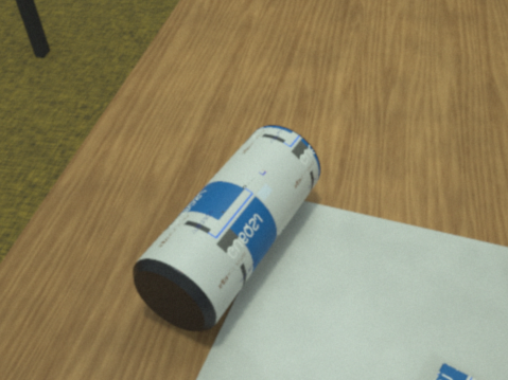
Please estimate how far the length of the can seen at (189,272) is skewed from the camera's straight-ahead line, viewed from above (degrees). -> 33
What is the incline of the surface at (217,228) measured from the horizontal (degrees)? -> 20
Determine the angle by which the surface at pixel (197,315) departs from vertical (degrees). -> 0
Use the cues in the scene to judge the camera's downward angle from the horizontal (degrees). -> 43
